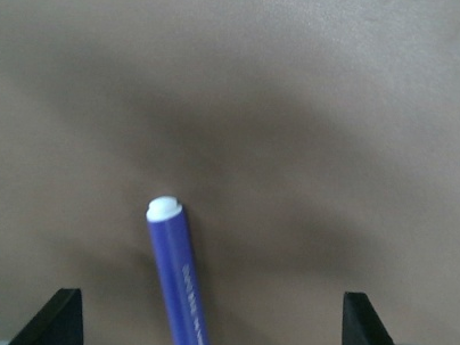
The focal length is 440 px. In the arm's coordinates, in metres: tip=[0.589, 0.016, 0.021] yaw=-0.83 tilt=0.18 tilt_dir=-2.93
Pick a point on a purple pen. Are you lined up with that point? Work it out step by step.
Purple pen: pixel (165, 215)
Spot straight below the gripper: (223, 261)
Error right in the picture ≈ -0.022 m
Error up in the picture ≈ 0.024 m
Picture right, in the arm's axes = (cos(yaw), sin(yaw)) = (cos(-0.83), sin(-0.83)) = (0.675, -0.738)
Picture up, in the arm's axes = (-sin(yaw), cos(yaw)) = (0.738, 0.675)
Move = error right × picture right + error up × picture up = -0.022 × (0.675, -0.738) + 0.024 × (0.738, 0.675) = (0.003, 0.032) m
Goal = tip + move = (0.589, 0.016) + (0.003, 0.032) = (0.592, 0.048) m
Length of the move = √(0.003² + 0.032²) = 0.032 m
Lined up (within 0.02 m)? 0.032 ≥ 0.02, so no
